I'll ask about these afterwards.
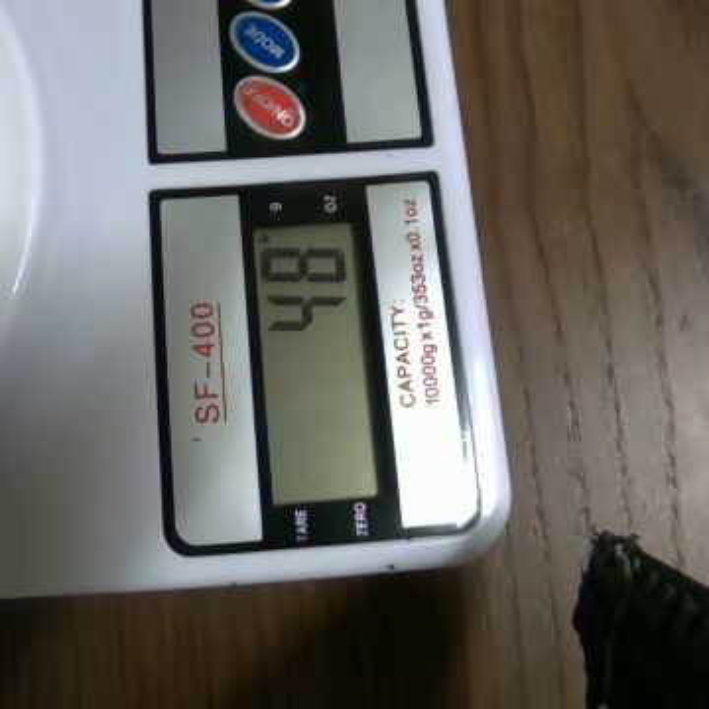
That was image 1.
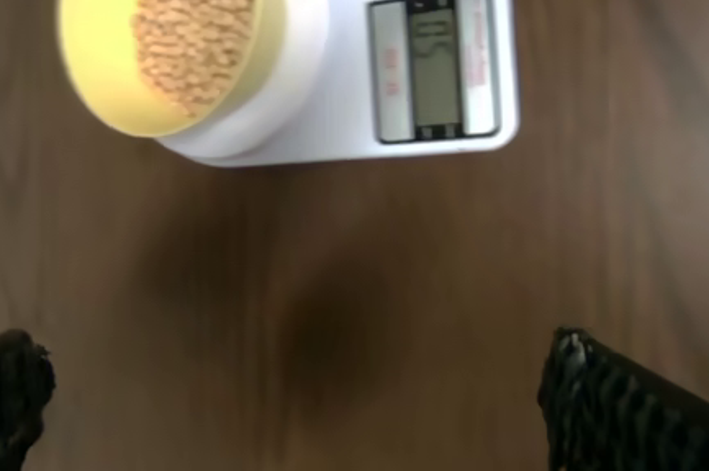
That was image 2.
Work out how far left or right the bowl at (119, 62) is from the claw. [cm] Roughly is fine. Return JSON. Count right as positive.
{"right_cm": -9}
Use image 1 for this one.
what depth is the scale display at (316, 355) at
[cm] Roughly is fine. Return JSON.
{"result_cm": 12}
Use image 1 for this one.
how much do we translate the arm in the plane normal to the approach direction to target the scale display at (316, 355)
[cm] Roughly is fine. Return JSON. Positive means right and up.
{"right_cm": 1, "up_cm": 2}
